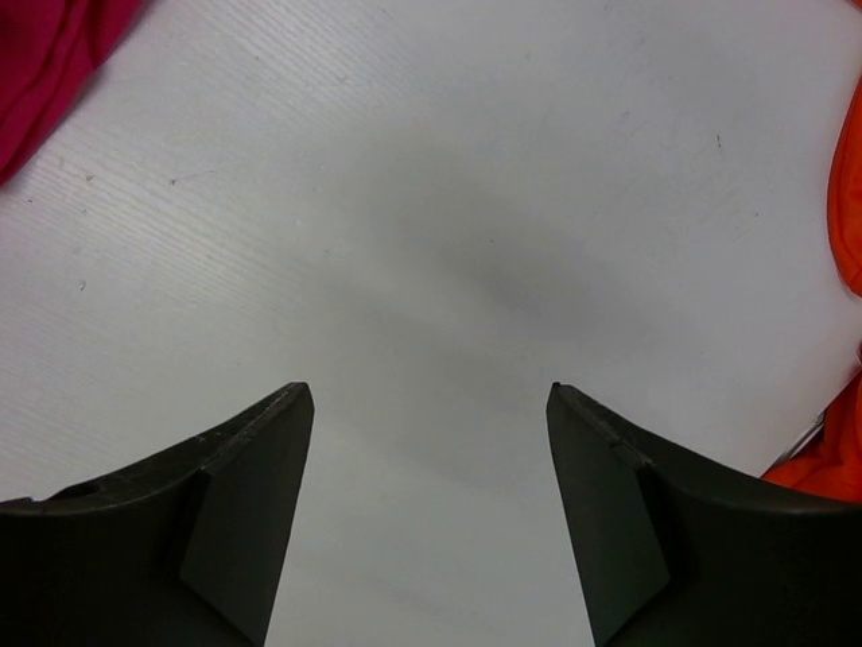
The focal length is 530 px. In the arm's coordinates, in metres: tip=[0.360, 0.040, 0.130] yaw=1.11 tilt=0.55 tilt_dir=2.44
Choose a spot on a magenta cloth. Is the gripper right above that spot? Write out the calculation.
Magenta cloth: pixel (55, 41)
Spot straight below the gripper: (392, 283)
Error right in the image ≈ -0.133 m
Error up in the image ≈ 0.108 m
Image right, in the arm's axes = (cos(yaw), sin(yaw)) = (cos(1.11), sin(1.11)) = (0.445, 0.896)
Image up, in the arm's axes = (-sin(yaw), cos(yaw)) = (-0.896, 0.445)
Move = error right × image right + error up × image up = -0.133 × (0.445, 0.896) + 0.108 × (-0.896, 0.445) = (-0.156, -0.071) m
Target = tip + move = (0.360, 0.040) + (-0.156, -0.071) = (0.204, -0.031) m
Length of the move = √((-0.156)² + (-0.071)²) = 0.171 m
Lined up (within 0.02 m)? 0.171 ≥ 0.02, so no
